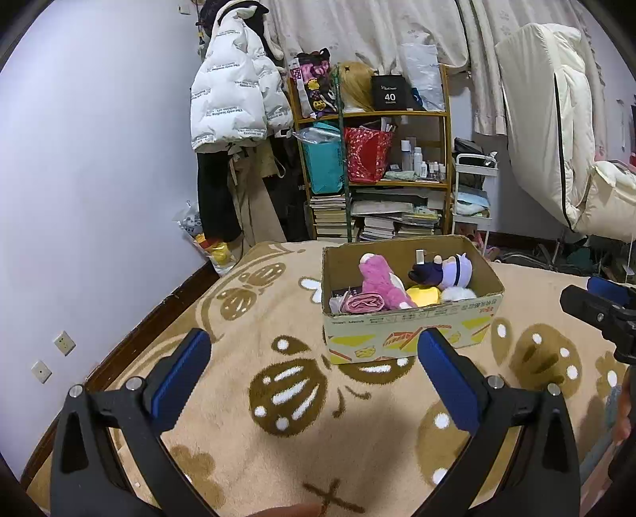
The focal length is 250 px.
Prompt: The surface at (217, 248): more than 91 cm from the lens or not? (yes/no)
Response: Yes

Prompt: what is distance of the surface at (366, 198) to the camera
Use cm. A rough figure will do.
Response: About 115 cm

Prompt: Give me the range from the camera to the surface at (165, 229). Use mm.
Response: About 1055 mm

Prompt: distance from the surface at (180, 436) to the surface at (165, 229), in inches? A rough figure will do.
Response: About 42 in

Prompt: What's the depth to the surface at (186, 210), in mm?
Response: About 1112 mm

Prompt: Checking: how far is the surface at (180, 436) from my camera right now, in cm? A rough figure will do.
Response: About 23 cm

